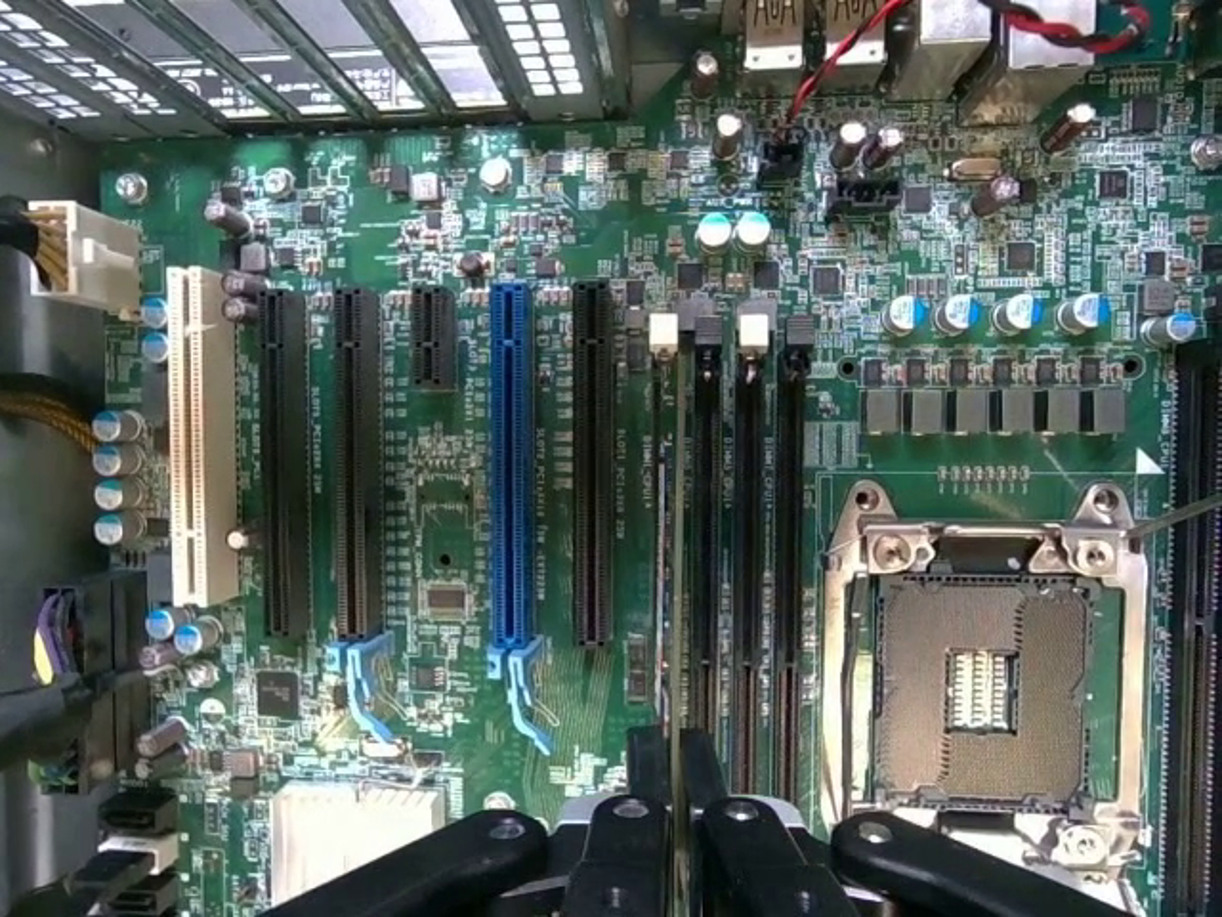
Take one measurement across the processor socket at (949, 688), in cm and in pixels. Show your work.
Real size ≈ 7.9 cm
Edge pixels: (820, 688), (1146, 690)
Size in pixels = √((1146 − 820)² + (690 − 688)²) = 326 px
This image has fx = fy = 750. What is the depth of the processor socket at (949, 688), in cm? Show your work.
Distance = focal length × real size ÷ size in pixels = 750 × 7.9 ÷ 326 = 18.2 cm
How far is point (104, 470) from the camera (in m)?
0.197
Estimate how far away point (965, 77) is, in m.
0.171
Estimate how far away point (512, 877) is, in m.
0.088
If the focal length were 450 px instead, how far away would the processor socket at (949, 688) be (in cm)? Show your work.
Distance = focal length × real size ÷ size in pixels = 450 × 7.9 ÷ 326 = 10.9 cm
